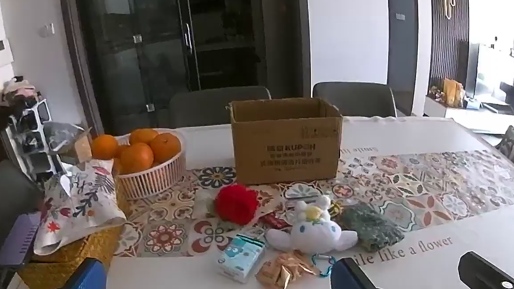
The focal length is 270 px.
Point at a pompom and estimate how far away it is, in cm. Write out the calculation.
Location: (237, 202)
Endpoints: (217, 195), (255, 212)
Span in the image = sqrt((255 - 217)^2 + (212 - 195)^2) = 42 px
Real span ≈ 7.5 cm
Distance = focal length * real span / span in the image = 270 * 7.5 / 42 = 48.2 cm
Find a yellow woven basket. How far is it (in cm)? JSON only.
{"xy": [45, 274], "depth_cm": 34.5}
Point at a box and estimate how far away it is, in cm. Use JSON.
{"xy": [284, 140], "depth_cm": 53.8}
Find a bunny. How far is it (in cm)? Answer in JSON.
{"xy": [313, 234], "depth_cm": 39.9}
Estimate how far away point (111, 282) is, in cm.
41.3
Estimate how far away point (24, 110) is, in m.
1.460
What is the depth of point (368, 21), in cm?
135.4
